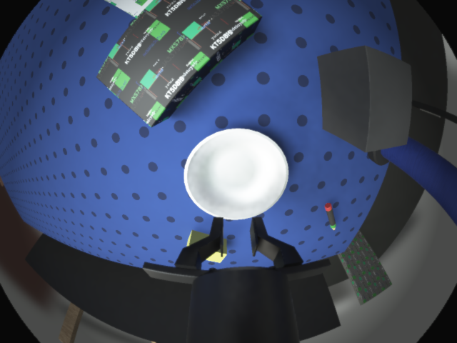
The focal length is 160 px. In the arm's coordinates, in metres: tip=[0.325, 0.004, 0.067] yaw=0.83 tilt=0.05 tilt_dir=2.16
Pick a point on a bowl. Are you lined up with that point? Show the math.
Bowl: pixel (235, 174)
Spot straight below the gripper: (233, 175)
Error right in the picture: about 0.004 m
Error up in the picture: about 0.002 m
Picture right, in the arm's axes = (cos(yaw), sin(yaw)) = (cos(0.83), sin(0.83)) = (0.675, 0.738)
Picture up, in the arm's axes = (-sin(yaw), cos(yaw)) = (-0.738, 0.675)
Move = error right * picture right + error up * picture up = 0.004 * (0.675, 0.738) + 0.002 * (-0.738, 0.675) = (0.001, 0.004) m
Goal = tip + move = (0.325, 0.004) + (0.001, 0.004) = (0.326, 0.008) m
Length of the move = sqrt(0.001^2 + 0.004^2) = 0.004 m
Lined up (within 0.02 m)? 0.004 < 0.02, so yes
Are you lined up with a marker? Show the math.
Marker: pixel (330, 215)
Spot straight below the gripper: (233, 175)
Error right in the picture: about 0.188 m
Error up in the picture: about -0.081 m
Picture right, in the arm's axes = (cos(yaw), sin(yaw)) = (cos(0.83), sin(0.83)) = (0.675, 0.738)
Picture up, in the arm's axes = (-sin(yaw), cos(yaw)) = (-0.738, 0.675)
Move = error right * picture right + error up * picture up = 0.188 * (0.675, 0.738) + (-0.081) * (-0.738, 0.675) = (0.187, 0.084) m
Goal = tip + move = (0.325, 0.004) + (0.187, 0.084) = (0.512, 0.088) m
Length of the move = sqrt(0.187^2 + 0.084^2) = 0.205 m
Lined up (within 0.02 m)? 0.205 >= 0.02, so no
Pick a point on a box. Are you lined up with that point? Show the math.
Box: pixel (173, 52)
Spot straight below the gripper: (233, 175)
Error right in the picture: about -0.055 m
Error up in the picture: about 0.143 m
Picture right, in the arm's axes = (cos(yaw), sin(yaw)) = (cos(0.83), sin(0.83)) = (0.675, 0.738)
Picture up, in the arm's axes = (-sin(yaw), cos(yaw)) = (-0.738, 0.675)
Move = error right * picture right + error up * picture up = -0.055 * (0.675, 0.738) + 0.143 * (-0.738, 0.675) = (-0.143, 0.056) m
Goal = tip + move = (0.325, 0.004) + (-0.143, 0.056) = (0.182, 0.060) m
Length of the move = sqrt((-0.143)^2 + 0.056^2) = 0.154 m
Lined up (within 0.02 m)? 0.154 >= 0.02, so no
